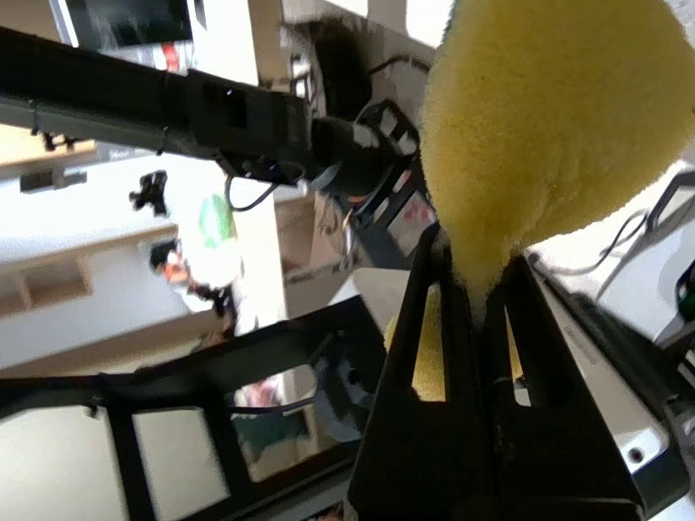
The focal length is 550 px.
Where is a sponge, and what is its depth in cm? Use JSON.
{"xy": [548, 98], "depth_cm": 9.5}
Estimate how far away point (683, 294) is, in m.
1.02
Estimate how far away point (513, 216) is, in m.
0.10
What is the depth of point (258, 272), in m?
1.53
